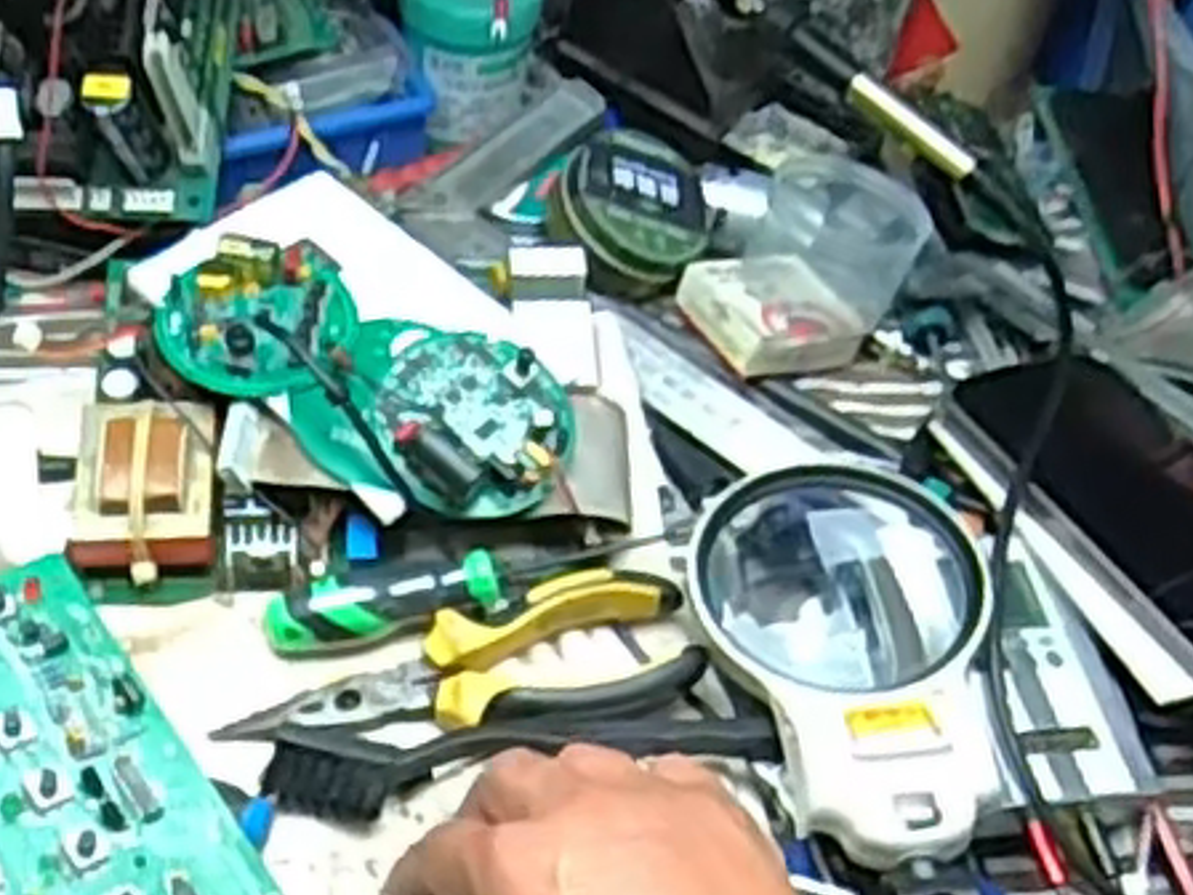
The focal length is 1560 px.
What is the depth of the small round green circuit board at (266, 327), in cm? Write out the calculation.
Opposite edges: (148, 318), (358, 318)
Real size across the view ~ 7.6 cm
Size in the image = 358 - 148 = 210 px
Distance = focal length * real size / size in the image = 1560 * 7.6 / 210 = 56.5 cm
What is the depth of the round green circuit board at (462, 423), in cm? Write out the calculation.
Opposite edges: (375, 421), (574, 421)
Real size across the view ~ 7.0 cm
Size in the image = 574 - 375 = 199 px
Distance = focal length * real size / size in the image = 1560 * 7.0 / 199 = 54.9 cm
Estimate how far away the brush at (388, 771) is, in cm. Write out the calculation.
Opposite edges: (262, 781), (780, 758)
Real size across the view ~ 16.7 cm
Size in the image = sqrt((780 - 262)**2 + (781 - 758)**2) = 519 px
Distance = focal length * real size / size in the image = 1560 * 16.7 / 519 = 50.2 cm
